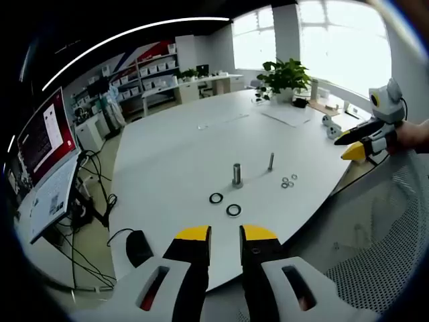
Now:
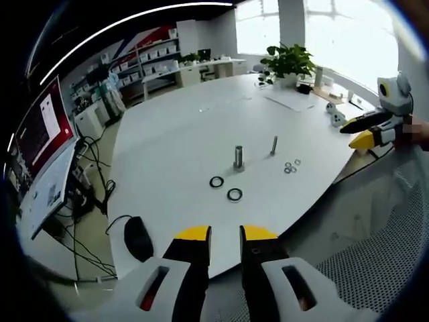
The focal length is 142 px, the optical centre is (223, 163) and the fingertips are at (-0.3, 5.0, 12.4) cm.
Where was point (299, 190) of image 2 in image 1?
[296, 203]
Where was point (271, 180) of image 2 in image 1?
[268, 195]
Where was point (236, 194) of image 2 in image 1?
[234, 210]
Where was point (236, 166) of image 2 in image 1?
[234, 183]
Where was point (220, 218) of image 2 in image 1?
[220, 232]
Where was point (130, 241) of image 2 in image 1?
[132, 253]
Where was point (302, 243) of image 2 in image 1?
[302, 254]
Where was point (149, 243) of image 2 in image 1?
[151, 255]
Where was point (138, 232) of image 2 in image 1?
[140, 245]
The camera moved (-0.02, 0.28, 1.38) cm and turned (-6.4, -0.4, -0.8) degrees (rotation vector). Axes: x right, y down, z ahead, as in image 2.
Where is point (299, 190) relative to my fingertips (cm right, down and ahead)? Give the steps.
Same point in image 1: (296, 203)
Lens distortion: too large to triangulate
Depth: about 30.1 cm
Right of the camera: about 18.1 cm
Down from the camera: about 6.4 cm
From the fingertips = (right, down, depth) - fingertips = (18.1, 6.4, 30.1) - (-0.3, 5.0, 12.4) = (18.4, 1.4, 17.7) cm
Between the fingers? no
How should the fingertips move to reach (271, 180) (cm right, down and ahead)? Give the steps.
Same point in image 1: (268, 195)
Lens distortion: small
With the camera's turn undone = (268, 195) rotated by (6.4, 0.4, 0.8) degrees = (268, 179)
Parallax in x = 268 - 271 = -3 px, too small to triangulate
Depth: about 33.1 cm
Right of the camera: about 11.6 cm
Down from the camera: about 4.1 cm
From the fingertips = (right, down, depth) - fingertips = (11.6, 4.1, 33.1) - (-0.3, 5.0, 12.4) = (11.9, -0.9, 20.7) cm
Between the fingers? no
